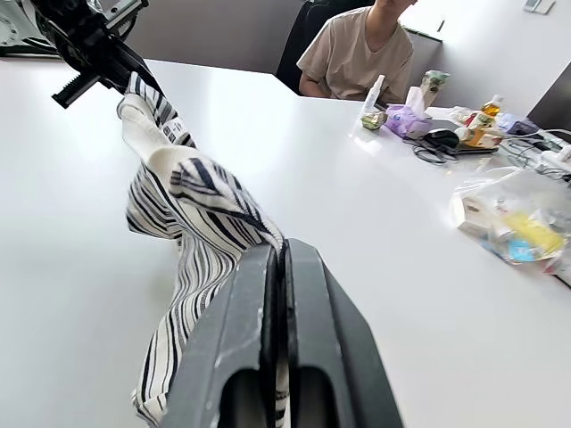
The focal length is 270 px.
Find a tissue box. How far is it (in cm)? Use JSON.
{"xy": [403, 122], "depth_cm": 83.0}
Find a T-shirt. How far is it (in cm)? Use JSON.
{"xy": [332, 67], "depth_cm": 118.3}
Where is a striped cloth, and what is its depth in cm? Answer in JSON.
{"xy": [235, 227], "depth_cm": 9.5}
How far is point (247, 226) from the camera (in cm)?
9.3
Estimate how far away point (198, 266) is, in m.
0.14
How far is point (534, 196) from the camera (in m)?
0.50
